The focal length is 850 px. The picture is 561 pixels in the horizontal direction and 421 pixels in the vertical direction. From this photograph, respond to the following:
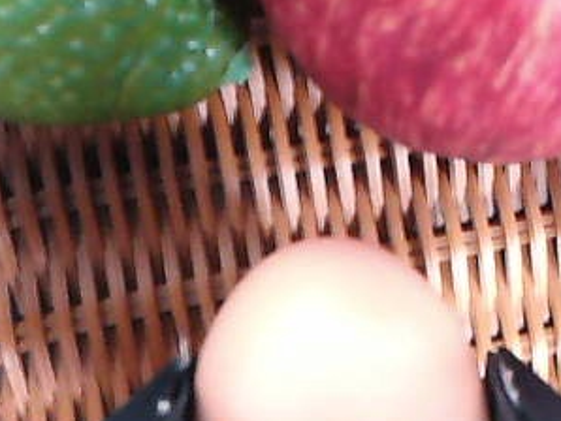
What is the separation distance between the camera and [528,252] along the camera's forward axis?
0.527 ft

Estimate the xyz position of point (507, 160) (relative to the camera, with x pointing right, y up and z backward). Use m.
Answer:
(0.030, 0.007, -0.112)

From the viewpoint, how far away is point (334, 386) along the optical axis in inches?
4.28

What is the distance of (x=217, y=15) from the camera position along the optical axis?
12.1 centimetres

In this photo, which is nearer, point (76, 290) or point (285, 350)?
point (285, 350)

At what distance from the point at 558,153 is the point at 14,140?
0.315 ft

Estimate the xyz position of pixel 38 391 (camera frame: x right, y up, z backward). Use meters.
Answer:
(-0.044, -0.033, -0.161)

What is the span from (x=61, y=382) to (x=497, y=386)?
0.278 feet

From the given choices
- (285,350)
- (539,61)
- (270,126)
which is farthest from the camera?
(270,126)

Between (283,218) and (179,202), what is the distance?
1.9 centimetres

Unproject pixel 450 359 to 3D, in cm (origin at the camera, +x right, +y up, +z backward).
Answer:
(2.3, -2.0, -11.4)

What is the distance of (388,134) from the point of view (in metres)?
0.115

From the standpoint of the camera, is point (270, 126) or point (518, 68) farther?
point (270, 126)

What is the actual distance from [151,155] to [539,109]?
83 millimetres

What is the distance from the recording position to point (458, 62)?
0.297 ft

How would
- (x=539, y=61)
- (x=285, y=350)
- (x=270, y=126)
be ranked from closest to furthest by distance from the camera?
1. (x=539, y=61)
2. (x=285, y=350)
3. (x=270, y=126)

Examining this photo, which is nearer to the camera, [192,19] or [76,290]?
[192,19]

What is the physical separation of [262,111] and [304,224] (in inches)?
0.87

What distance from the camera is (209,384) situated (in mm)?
115

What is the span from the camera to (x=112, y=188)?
0.157 meters

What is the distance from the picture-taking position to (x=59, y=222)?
15.8 cm

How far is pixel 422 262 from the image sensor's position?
160 mm

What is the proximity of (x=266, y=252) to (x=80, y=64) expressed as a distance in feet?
0.192
